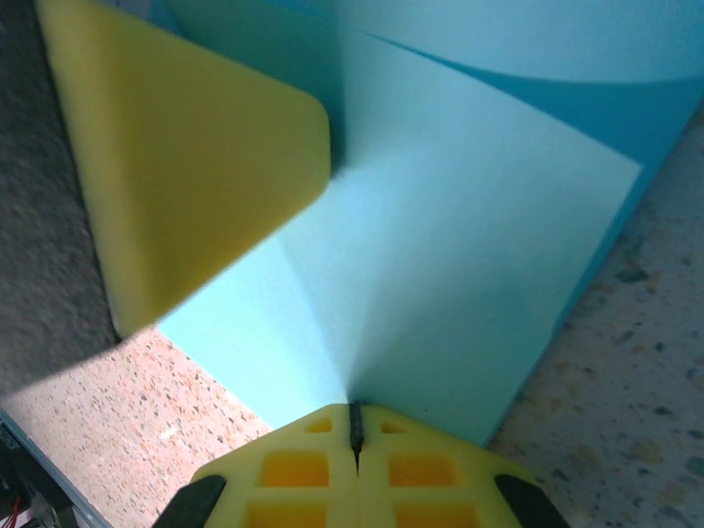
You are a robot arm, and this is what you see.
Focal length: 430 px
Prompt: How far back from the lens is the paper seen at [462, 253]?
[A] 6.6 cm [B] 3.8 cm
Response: [A] 6.6 cm

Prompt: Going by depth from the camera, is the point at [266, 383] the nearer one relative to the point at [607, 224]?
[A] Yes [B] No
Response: [B] No

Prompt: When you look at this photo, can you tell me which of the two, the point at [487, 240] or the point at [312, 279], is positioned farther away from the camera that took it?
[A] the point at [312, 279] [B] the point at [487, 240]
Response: [A] the point at [312, 279]

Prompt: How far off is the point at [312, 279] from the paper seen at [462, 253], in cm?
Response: 3.3 cm

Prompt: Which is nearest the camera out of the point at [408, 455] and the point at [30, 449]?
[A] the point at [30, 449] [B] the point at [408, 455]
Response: [B] the point at [408, 455]

